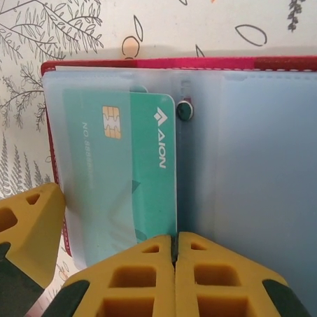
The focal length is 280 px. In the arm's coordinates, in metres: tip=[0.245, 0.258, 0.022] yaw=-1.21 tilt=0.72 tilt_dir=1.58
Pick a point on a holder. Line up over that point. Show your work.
Holder: pixel (229, 63)
Where the gripper would land: (191, 237)
Gap right in the image ≈ 0.014 m
Gap up in the image ≈ 0.060 m
Image right, in the arm's axes = (cos(yaw), sin(yaw)) = (cos(-1.21), sin(-1.21)) = (0.353, -0.936)
Image up, in the arm's axes = (-sin(yaw), cos(yaw)) = (0.936, 0.353)
Move = gap right × image right + gap up × image up = 0.014 × (0.353, -0.936) + 0.060 × (0.936, 0.353) = (0.061, 0.008) m
New position = tip + move = (0.245, 0.258) + (0.061, 0.008) = (0.306, 0.266) m
Distance to move = √(0.061² + 0.008²) = 0.062 m
Lined up before the move (within 0.02 m)? 0.062 ≥ 0.02, so no
